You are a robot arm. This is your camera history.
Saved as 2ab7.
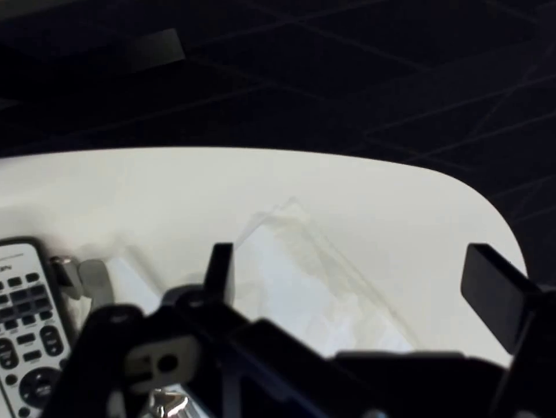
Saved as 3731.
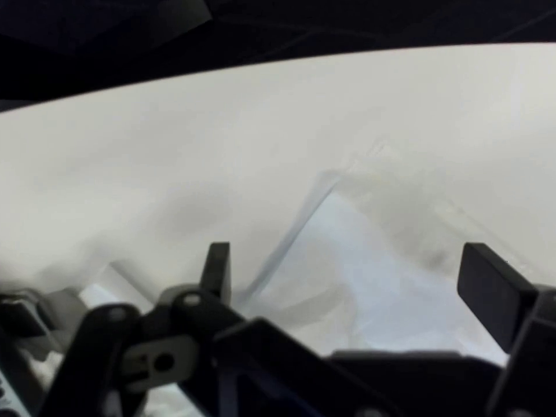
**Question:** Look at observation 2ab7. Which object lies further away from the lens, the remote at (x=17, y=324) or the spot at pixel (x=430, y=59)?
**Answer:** The spot at pixel (x=430, y=59).

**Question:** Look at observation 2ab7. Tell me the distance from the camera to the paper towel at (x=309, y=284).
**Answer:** Estimated at 13.0 in.

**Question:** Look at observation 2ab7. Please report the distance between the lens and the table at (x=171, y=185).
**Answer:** Somewhere near 11.4 in.

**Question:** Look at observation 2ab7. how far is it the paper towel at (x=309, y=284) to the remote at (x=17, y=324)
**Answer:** Best guess: 7.9 in.

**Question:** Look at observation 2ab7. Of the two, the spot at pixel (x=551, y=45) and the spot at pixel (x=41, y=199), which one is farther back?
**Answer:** I'd go with the spot at pixel (x=551, y=45).

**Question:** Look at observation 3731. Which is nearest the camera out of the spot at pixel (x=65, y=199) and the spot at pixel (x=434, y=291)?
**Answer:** That would be the spot at pixel (x=65, y=199).

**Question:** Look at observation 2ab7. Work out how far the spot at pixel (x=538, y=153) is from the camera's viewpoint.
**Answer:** Looks like 51.8 in.

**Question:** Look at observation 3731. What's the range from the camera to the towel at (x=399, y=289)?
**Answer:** The towel at (x=399, y=289) sits about 7.5 in away.

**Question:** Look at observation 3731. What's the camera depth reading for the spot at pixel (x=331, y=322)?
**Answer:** About 7.5 in.

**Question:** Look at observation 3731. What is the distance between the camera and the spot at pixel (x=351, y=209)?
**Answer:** Around 7.1 in.

